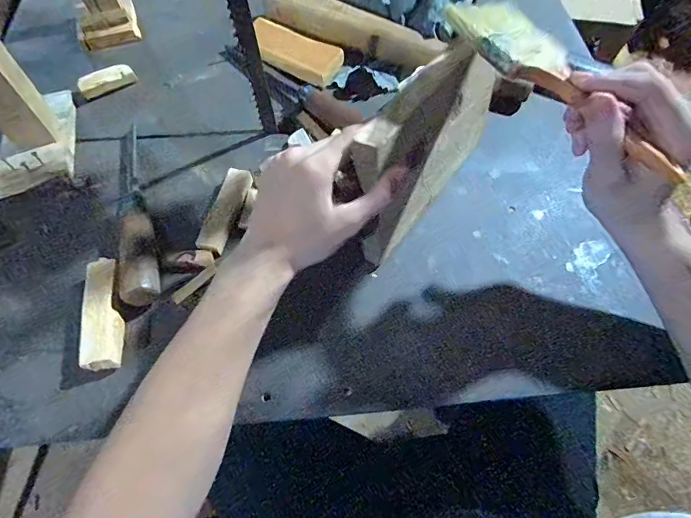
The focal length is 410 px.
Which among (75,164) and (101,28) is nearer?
(75,164)

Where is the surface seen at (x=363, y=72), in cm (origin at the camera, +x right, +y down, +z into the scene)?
(2.2, -23.1, 50.8)

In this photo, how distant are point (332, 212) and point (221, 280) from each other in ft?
0.331

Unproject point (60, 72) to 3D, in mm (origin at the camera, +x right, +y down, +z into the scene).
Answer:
(-446, -292, 640)

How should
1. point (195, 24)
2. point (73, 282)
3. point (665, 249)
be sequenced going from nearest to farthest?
point (665, 249) → point (73, 282) → point (195, 24)

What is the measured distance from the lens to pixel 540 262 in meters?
0.417

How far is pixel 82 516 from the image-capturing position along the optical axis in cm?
28.1

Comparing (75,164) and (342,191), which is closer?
(342,191)

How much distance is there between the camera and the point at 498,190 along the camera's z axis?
46.2cm

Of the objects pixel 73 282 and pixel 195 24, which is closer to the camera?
pixel 73 282

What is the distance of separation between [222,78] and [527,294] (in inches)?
17.59

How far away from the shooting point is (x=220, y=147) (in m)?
0.476

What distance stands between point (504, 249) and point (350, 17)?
1.167 ft

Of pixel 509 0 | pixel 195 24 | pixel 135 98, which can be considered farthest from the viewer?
pixel 509 0

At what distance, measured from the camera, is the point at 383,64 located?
0.535 metres

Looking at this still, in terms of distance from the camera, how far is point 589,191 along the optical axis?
311 mm

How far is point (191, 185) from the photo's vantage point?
0.446 meters

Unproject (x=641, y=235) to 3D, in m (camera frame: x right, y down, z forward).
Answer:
(0.229, -0.018, 0.317)

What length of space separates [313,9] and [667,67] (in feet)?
6.775

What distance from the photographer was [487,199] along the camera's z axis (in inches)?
17.90

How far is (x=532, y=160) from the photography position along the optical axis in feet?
1.544

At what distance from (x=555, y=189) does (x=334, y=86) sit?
0.293m

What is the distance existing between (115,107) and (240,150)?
0.165 metres
